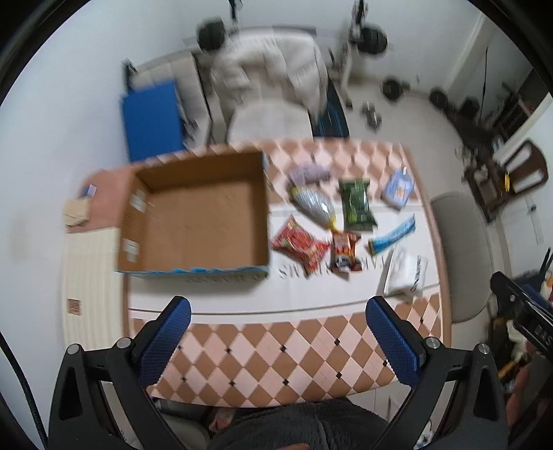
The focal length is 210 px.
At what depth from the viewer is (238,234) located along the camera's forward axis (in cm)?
46.1

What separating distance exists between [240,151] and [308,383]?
51.4cm

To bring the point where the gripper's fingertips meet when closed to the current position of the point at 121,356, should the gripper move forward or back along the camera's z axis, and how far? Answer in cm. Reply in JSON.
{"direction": "back", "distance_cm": 7.2}

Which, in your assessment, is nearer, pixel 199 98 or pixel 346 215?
pixel 346 215

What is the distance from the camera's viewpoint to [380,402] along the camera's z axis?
0.836 metres

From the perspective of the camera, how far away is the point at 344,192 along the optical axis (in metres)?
0.486

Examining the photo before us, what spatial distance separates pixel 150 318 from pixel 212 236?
25.1 centimetres

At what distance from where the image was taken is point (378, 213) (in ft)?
1.604

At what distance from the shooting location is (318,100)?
952 millimetres

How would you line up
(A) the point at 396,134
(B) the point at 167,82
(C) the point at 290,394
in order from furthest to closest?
1. (A) the point at 396,134
2. (B) the point at 167,82
3. (C) the point at 290,394

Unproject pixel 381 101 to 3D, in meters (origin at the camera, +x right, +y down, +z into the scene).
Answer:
(1.037, -1.330, 1.649)

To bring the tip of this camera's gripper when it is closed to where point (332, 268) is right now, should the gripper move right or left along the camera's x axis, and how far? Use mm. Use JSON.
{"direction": "right", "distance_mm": 119}

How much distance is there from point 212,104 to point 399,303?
1.328 metres

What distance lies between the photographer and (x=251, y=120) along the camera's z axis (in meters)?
0.955

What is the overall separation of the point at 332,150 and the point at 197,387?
68.7 cm

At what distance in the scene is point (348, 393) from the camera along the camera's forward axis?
1.168ft

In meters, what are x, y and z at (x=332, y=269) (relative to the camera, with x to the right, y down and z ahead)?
(0.118, 0.076, 0.447)

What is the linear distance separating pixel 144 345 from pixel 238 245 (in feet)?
1.263

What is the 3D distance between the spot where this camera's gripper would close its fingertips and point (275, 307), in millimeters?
313

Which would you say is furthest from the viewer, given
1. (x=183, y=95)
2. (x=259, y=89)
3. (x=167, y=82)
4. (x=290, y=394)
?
(x=259, y=89)

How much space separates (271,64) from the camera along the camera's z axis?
2.586ft

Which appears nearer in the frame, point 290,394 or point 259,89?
point 290,394

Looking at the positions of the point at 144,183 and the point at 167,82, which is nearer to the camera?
the point at 144,183

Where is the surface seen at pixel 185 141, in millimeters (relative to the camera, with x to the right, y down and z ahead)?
(-464, -460, 914)

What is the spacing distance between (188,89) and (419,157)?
5.768 feet

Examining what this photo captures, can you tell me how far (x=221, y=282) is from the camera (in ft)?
1.426

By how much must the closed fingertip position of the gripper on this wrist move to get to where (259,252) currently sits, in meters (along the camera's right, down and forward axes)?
(-0.039, 0.003, 0.318)
